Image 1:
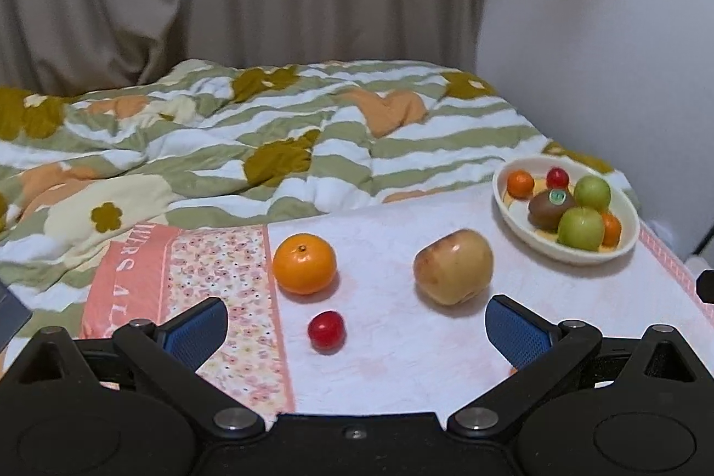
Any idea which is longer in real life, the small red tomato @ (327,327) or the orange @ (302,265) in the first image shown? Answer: the orange
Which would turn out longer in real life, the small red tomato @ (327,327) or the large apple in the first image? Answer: the large apple
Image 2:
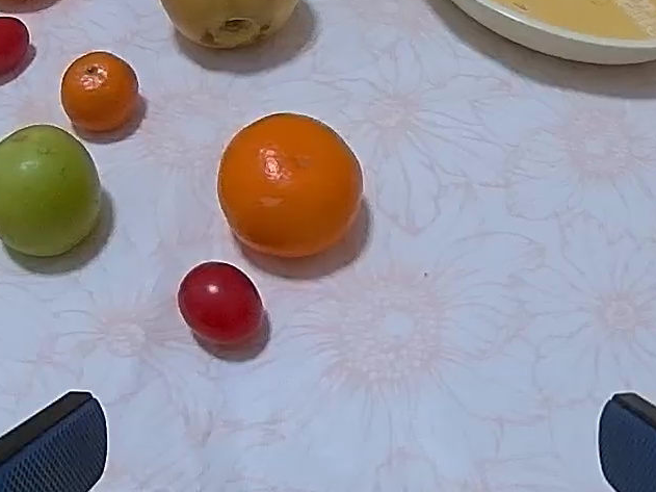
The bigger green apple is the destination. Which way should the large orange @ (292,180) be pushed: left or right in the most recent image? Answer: left
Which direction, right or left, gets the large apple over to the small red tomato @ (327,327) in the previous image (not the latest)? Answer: left
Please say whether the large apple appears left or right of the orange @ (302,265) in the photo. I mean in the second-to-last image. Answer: right
